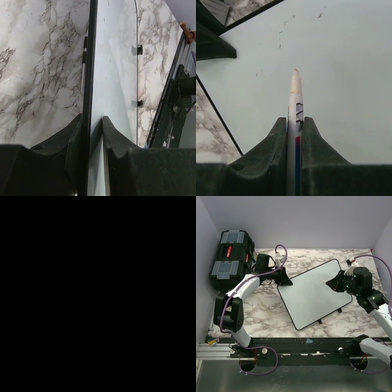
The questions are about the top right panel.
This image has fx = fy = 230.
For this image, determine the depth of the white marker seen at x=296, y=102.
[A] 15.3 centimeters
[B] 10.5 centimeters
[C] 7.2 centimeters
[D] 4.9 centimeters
A
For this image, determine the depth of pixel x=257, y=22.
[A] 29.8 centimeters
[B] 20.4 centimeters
A
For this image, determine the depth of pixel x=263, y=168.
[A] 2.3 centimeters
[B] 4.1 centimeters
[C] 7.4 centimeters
C
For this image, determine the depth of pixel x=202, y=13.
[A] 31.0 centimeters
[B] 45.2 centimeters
A
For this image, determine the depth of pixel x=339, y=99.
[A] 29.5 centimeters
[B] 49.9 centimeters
A
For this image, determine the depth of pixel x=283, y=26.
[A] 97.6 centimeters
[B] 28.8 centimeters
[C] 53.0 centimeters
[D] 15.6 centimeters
B
